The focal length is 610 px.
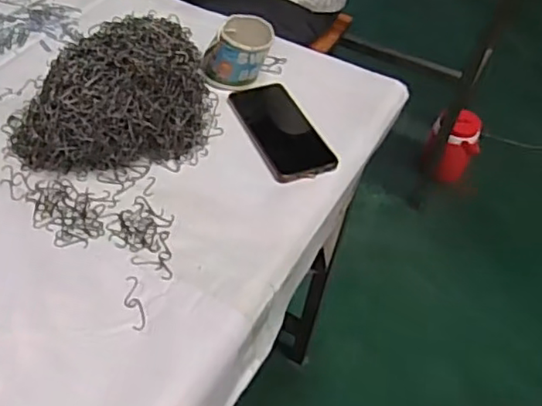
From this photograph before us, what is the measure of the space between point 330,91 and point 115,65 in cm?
32.8

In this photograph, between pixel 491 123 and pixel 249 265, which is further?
pixel 491 123

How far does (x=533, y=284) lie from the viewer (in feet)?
5.762

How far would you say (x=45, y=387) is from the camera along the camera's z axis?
533mm

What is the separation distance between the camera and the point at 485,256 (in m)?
1.933

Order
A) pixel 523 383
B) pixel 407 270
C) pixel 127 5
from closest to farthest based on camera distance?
pixel 127 5 < pixel 523 383 < pixel 407 270

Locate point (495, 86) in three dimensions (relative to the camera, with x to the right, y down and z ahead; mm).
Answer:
(776, -411, 2206)

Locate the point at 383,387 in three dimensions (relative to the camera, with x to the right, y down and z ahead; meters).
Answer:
(0.237, 0.395, 1.396)

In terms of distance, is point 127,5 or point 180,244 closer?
point 180,244

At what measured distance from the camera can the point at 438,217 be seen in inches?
71.15

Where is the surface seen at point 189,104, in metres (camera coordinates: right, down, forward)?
(-0.094, -0.115, 0.701)

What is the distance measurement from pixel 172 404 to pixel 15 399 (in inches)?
5.32

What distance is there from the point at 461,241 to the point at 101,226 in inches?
54.00

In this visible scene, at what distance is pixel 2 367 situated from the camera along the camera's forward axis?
0.540 meters

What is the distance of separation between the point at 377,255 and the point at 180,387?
4.445 feet

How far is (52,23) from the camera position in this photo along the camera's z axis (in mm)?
897

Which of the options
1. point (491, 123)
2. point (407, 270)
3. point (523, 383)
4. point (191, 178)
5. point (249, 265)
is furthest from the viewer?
point (491, 123)

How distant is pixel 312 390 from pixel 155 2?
35.75 inches

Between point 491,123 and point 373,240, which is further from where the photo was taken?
point 491,123

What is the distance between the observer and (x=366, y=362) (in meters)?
1.412

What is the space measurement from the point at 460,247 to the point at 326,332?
0.574m

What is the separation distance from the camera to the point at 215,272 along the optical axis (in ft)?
2.050

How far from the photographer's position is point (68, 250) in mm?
624
